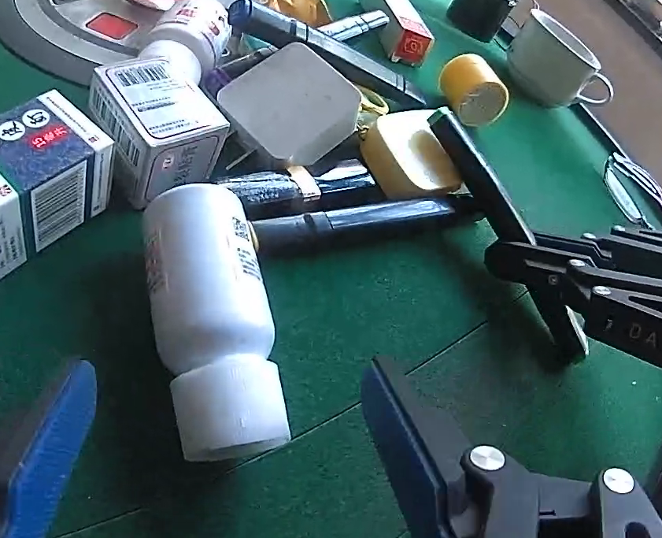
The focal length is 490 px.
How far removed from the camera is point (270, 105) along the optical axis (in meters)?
0.191

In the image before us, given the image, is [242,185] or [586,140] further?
[586,140]

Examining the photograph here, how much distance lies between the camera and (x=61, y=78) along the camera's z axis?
0.184m

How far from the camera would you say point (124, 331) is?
0.140m

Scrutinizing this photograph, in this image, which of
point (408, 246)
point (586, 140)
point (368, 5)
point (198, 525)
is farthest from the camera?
point (586, 140)

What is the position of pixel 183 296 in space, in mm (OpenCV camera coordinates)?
(-39, 8, 124)

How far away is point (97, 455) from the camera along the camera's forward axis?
11.7 centimetres

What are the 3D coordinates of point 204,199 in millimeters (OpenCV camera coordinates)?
(-37, -20, 138)

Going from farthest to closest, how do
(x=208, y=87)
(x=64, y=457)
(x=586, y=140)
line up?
1. (x=586, y=140)
2. (x=208, y=87)
3. (x=64, y=457)

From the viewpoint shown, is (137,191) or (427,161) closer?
(137,191)

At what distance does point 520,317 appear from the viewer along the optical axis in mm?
227

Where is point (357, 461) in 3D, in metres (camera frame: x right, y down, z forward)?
(0.011, 0.063, 0.152)

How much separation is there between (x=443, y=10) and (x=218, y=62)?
35.8 cm

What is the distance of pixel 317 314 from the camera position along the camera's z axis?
0.579ft

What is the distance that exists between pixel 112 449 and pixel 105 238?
7.3 centimetres

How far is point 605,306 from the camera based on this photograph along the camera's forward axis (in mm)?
162

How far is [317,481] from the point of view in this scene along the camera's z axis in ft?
0.469

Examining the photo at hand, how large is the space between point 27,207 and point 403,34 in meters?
0.271

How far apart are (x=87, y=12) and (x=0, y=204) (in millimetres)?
172

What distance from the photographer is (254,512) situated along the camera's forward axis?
129 mm

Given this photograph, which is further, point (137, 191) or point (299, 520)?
point (137, 191)

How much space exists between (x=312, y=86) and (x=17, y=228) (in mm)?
131
